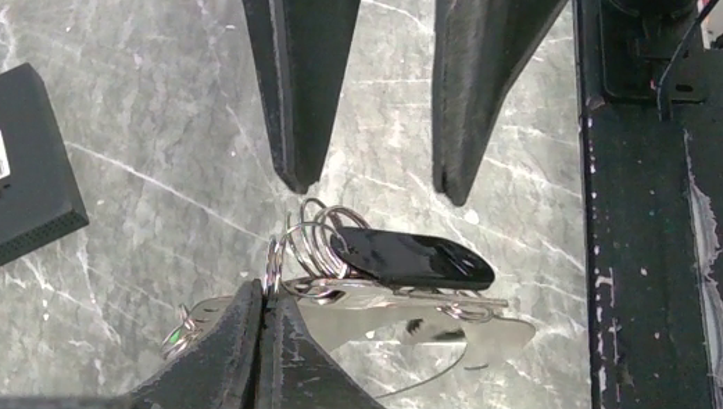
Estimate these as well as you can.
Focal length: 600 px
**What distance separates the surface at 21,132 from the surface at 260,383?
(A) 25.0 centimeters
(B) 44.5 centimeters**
B

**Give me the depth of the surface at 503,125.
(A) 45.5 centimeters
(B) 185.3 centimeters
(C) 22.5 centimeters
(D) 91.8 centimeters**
A

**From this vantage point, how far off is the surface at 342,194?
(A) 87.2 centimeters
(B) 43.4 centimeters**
B

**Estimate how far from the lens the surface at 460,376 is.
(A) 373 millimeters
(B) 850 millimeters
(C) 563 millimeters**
A

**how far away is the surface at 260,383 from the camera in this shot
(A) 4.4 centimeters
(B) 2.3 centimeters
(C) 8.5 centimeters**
C

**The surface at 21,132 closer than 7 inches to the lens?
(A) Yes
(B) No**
B

